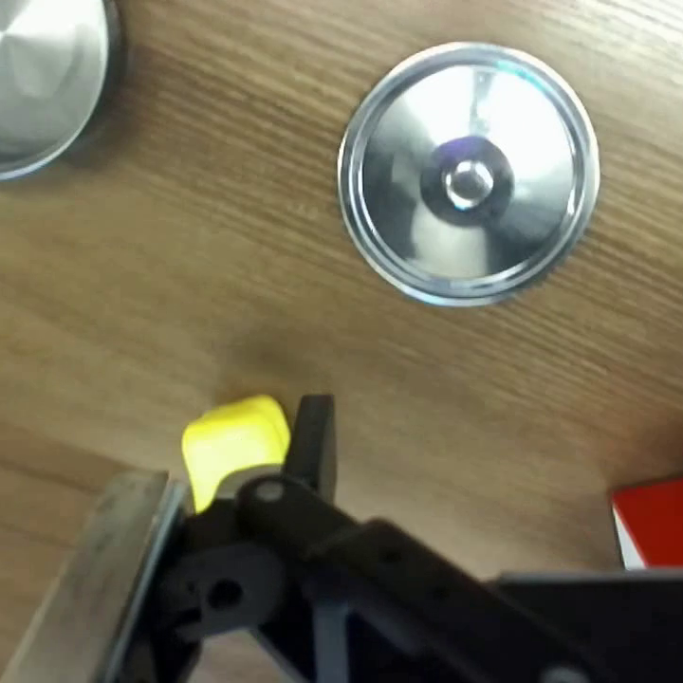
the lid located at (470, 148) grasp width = 9.8 cm
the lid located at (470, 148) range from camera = 26.0 cm
